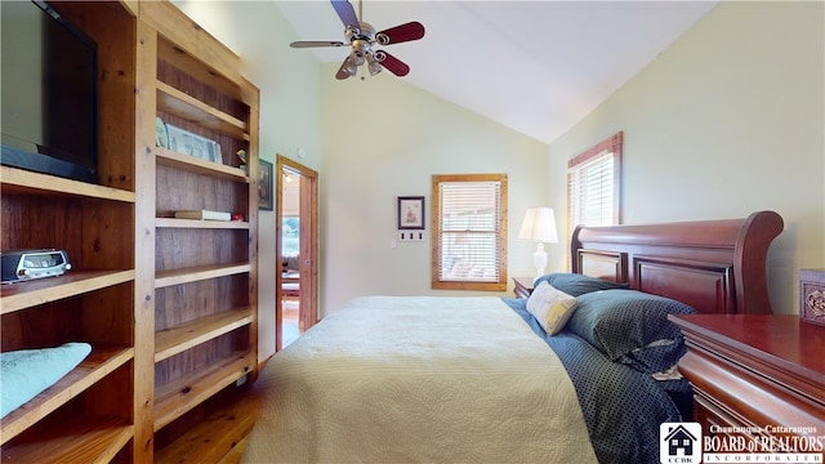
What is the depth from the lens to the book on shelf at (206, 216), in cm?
190.3
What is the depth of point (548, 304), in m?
1.843
